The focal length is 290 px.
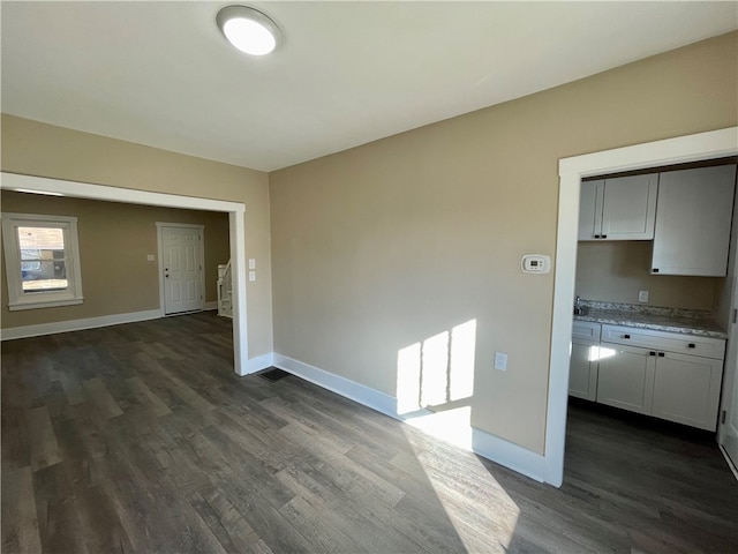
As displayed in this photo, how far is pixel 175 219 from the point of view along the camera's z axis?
6.65 m

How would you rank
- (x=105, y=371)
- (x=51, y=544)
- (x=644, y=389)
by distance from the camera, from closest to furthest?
1. (x=51, y=544)
2. (x=644, y=389)
3. (x=105, y=371)

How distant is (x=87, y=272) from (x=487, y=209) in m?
7.23

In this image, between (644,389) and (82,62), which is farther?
(644,389)

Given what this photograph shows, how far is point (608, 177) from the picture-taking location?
2883mm

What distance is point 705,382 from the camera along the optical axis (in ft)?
7.70

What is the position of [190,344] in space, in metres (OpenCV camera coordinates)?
(-2.97, 1.13, 4.78)

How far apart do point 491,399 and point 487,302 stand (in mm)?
740

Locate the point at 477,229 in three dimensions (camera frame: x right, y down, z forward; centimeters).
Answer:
(82, -36, 216)

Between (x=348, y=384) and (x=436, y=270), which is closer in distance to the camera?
(x=436, y=270)

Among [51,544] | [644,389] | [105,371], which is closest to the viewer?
[51,544]

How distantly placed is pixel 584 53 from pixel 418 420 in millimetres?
2787

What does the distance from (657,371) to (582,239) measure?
52.3 inches

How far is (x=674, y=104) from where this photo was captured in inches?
58.9

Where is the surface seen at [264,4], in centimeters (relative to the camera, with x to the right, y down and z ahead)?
(-43, -112, 118)

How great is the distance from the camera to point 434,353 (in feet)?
8.05

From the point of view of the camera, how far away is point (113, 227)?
579cm

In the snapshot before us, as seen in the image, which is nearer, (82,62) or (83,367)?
(82,62)

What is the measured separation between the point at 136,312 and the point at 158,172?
4750mm

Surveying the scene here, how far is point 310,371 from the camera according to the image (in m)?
3.52

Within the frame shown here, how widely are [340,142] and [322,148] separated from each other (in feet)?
0.84

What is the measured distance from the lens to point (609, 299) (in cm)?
312

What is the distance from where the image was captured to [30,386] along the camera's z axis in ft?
10.7
